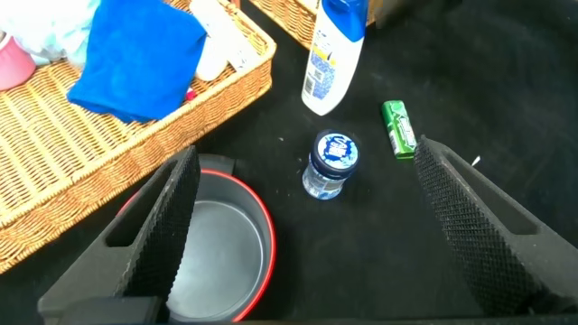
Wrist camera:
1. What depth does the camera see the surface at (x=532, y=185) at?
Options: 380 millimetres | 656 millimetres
380 millimetres
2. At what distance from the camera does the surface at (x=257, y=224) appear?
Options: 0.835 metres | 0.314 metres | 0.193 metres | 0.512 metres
0.314 metres
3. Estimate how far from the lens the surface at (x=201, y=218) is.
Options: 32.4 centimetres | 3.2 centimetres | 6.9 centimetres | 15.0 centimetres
32.4 centimetres
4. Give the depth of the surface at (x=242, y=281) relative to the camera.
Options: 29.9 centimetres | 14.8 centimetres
29.9 centimetres
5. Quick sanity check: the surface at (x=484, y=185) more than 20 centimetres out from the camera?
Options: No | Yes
No
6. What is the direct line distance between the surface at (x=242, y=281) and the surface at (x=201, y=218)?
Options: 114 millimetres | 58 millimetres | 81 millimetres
81 millimetres
